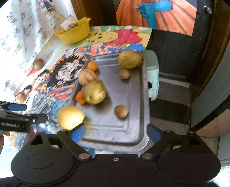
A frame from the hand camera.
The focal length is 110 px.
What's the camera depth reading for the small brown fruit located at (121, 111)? roughly 21.7 cm
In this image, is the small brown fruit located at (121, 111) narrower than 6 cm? yes
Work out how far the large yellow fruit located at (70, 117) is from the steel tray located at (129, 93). roughly 14.7 cm
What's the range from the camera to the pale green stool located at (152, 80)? roughly 76.2 cm
